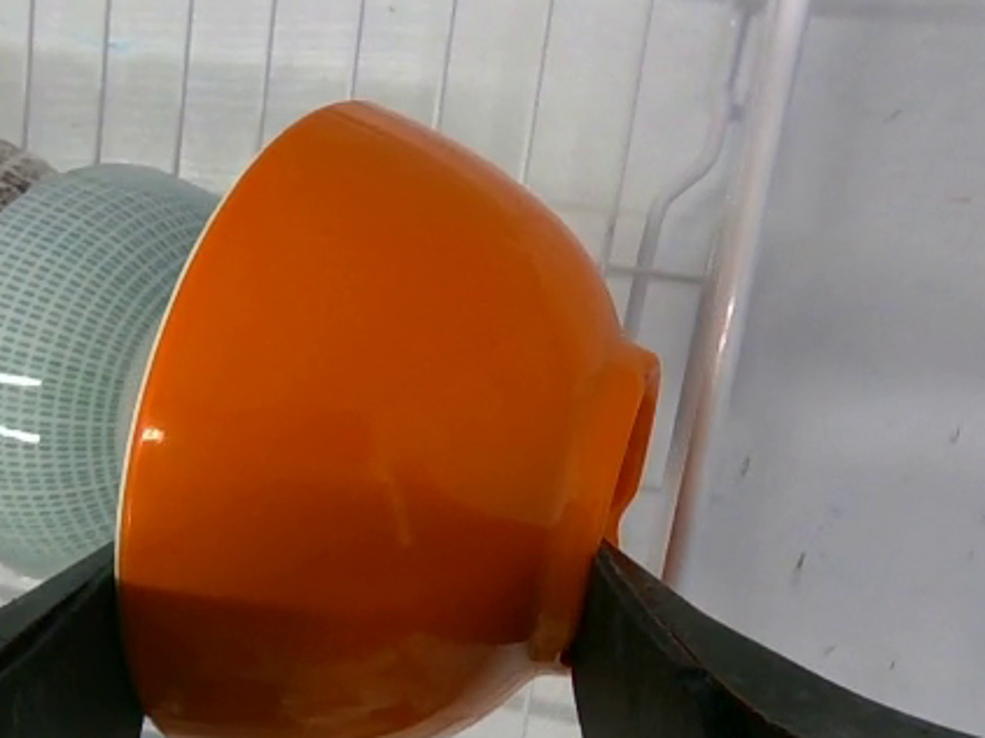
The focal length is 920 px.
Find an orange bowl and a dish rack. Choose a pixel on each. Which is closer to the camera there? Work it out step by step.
Orange bowl: pixel (388, 440), depth ≈ 11.5 cm
Dish rack: pixel (605, 47), depth ≈ 28.6 cm
Compare the depths: 11.5 < 28.6
Answer: orange bowl
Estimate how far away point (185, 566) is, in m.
0.115
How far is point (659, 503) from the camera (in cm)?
30.2
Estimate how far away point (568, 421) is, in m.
0.124
